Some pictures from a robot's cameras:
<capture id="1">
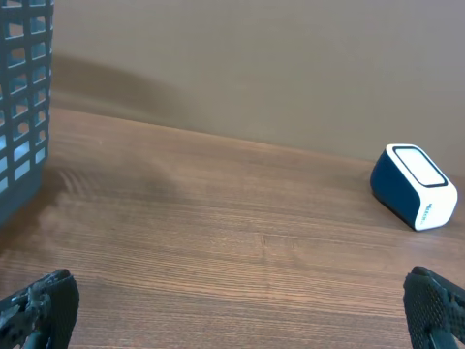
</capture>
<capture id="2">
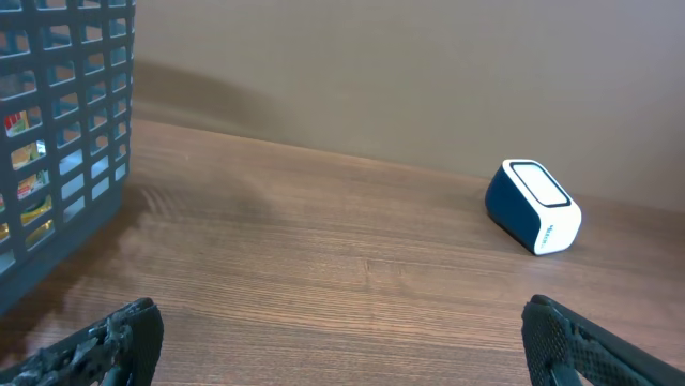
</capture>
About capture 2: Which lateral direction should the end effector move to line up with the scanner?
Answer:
Right.
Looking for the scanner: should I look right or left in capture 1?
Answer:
Right.
